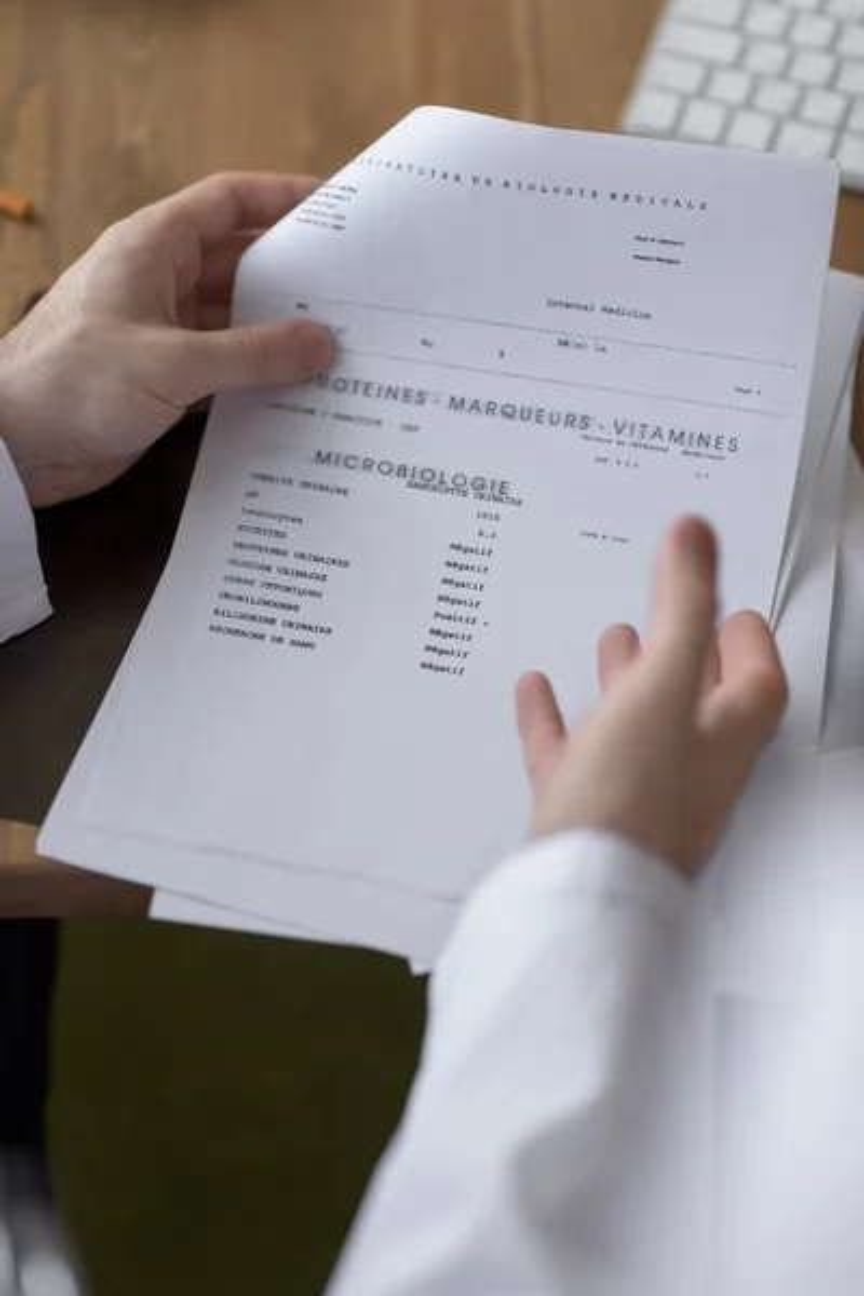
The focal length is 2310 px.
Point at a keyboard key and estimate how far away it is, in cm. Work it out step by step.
Location: (700, 42)
Edges: (662, 35), (739, 50)
Size in the image = sqrt((739 - 662)**2 + (50 - 35)**2) = 78 px
Actual size ~ 2.9 cm
Depth = focal length * actual size / size in the image = 2310 * 2.9 / 78 = 85.9 cm
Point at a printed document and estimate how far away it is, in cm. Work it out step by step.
Location: (456, 491)
Edges: (165, 880), (716, 154)
Size in the image = sqrt((716 - 165)**2 + (880 - 154)**2) = 911 px
Actual size ~ 29.1 cm
Depth = focal length * actual size / size in the image = 2310 * 29.1 / 911 = 73.8 cm
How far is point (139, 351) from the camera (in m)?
0.742
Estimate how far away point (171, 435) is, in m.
0.780
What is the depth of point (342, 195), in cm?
76.7
